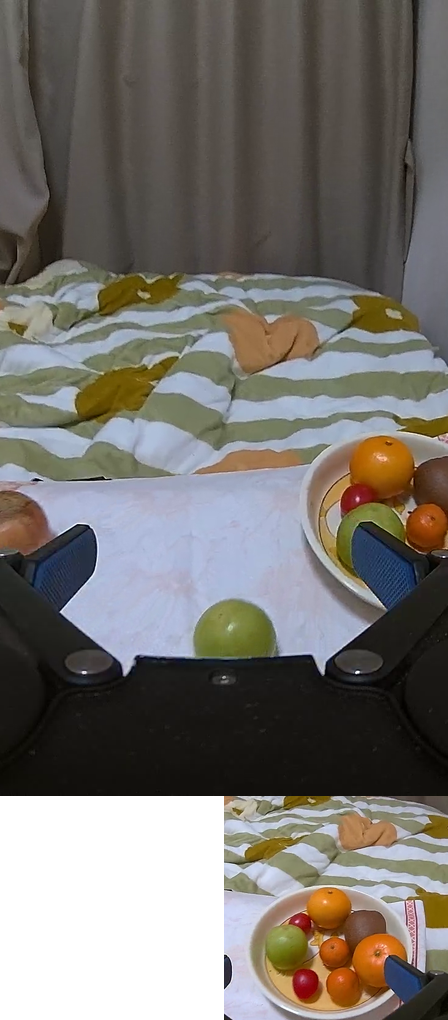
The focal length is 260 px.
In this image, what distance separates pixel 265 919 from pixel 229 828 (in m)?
0.737

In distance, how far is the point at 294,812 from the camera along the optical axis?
40.77 inches

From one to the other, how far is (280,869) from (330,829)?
0.248 meters

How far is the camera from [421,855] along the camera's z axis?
2.612ft

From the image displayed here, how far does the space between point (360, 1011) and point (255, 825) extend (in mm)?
904

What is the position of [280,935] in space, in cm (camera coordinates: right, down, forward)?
(-6.2, 3.1, 28.5)

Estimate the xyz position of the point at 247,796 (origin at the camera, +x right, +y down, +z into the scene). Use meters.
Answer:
(-0.427, -0.555, 1.137)

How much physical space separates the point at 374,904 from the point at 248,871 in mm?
444

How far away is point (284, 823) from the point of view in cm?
94.7

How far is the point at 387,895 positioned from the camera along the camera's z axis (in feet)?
1.981

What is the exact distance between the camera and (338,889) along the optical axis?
13.50 inches

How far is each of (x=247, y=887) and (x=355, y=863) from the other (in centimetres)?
34.6

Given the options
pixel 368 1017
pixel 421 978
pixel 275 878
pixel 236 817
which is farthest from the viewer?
pixel 236 817

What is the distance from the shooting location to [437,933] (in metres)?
0.474

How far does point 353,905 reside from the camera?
0.370 meters

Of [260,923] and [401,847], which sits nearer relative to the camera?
[260,923]

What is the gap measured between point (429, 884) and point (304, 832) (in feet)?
1.542

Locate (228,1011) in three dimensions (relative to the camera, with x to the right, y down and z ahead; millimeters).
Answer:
(-121, 122, 262)

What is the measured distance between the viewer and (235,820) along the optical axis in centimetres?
91.5

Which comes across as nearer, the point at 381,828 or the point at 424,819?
the point at 381,828

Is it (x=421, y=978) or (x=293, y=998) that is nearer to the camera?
(x=421, y=978)

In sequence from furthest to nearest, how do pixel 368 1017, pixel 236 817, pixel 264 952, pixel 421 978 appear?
1. pixel 236 817
2. pixel 264 952
3. pixel 368 1017
4. pixel 421 978

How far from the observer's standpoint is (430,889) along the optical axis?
0.689 metres
